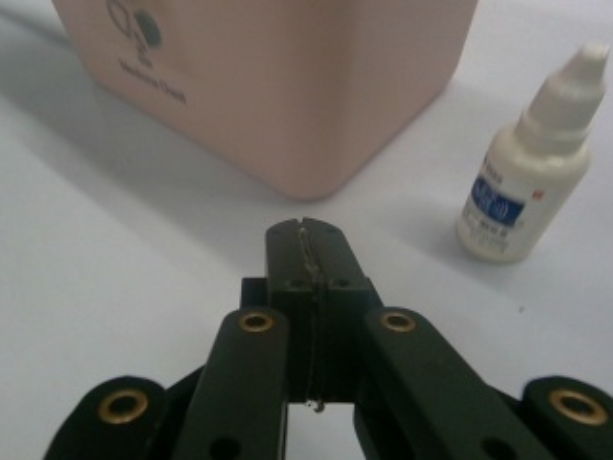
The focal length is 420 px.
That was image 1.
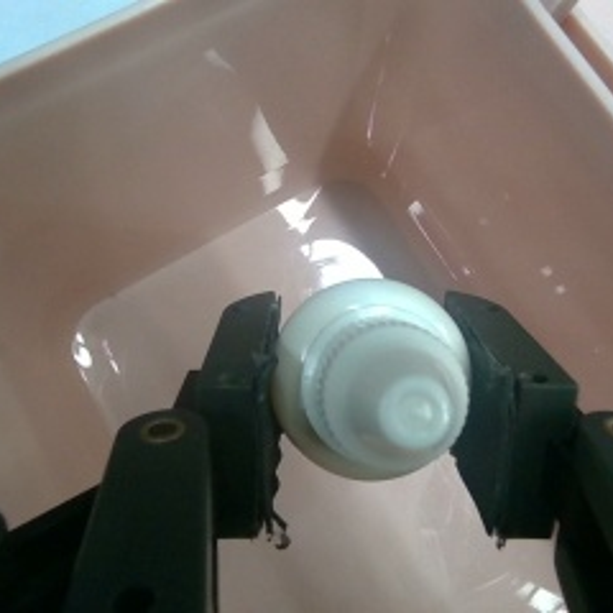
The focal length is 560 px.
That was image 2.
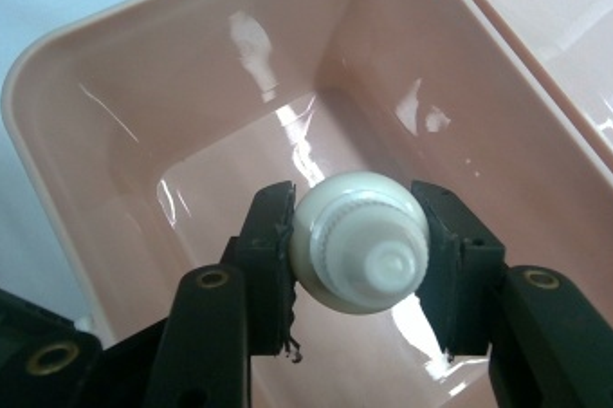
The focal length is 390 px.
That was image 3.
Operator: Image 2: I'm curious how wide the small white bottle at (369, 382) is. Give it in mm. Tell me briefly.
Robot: Maybe 28 millimetres.
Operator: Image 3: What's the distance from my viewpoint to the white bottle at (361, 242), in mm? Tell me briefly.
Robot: Roughly 75 millimetres from the viewpoint.
